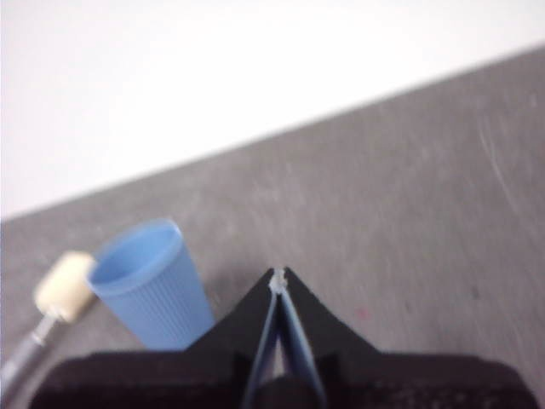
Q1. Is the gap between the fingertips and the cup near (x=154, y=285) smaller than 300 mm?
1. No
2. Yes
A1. 2

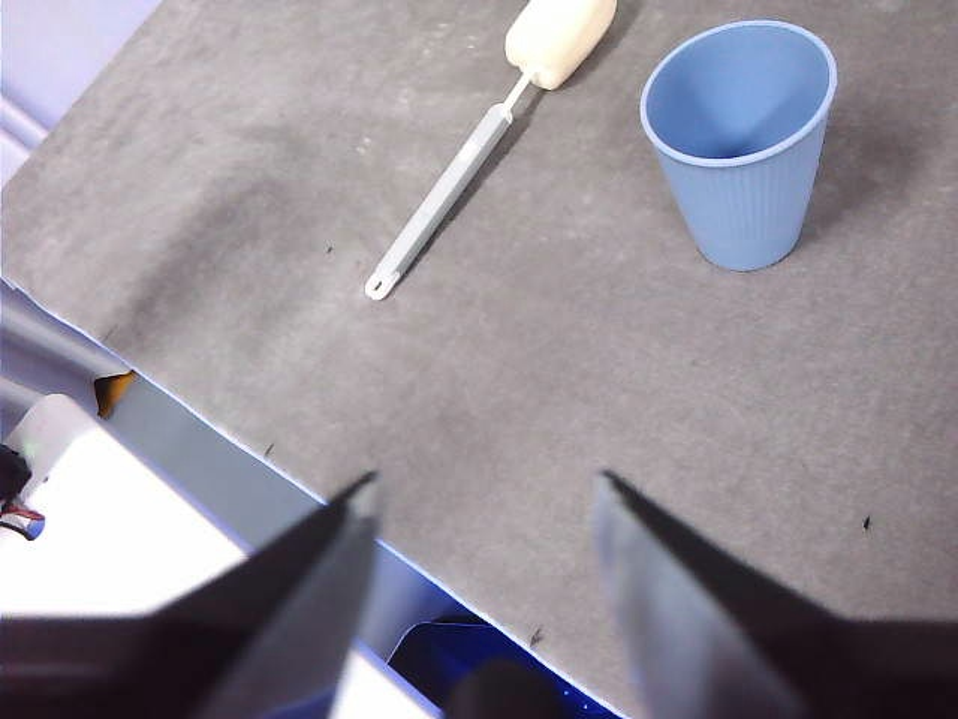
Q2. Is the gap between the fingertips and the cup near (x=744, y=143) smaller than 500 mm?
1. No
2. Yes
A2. 2

